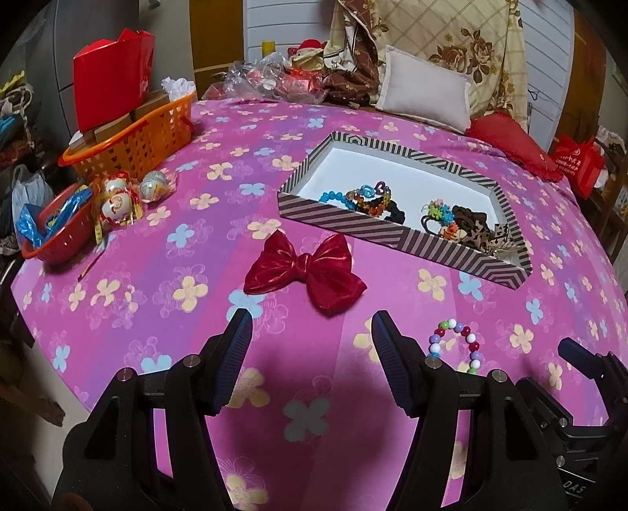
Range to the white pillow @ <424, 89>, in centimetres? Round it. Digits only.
72
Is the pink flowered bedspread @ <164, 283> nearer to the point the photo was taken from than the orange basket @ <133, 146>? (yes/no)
yes
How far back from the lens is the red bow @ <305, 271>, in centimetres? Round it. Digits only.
22
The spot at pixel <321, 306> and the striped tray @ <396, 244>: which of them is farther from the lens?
striped tray @ <396, 244>
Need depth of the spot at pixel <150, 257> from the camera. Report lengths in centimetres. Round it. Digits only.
25
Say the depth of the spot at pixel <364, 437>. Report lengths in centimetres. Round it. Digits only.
14
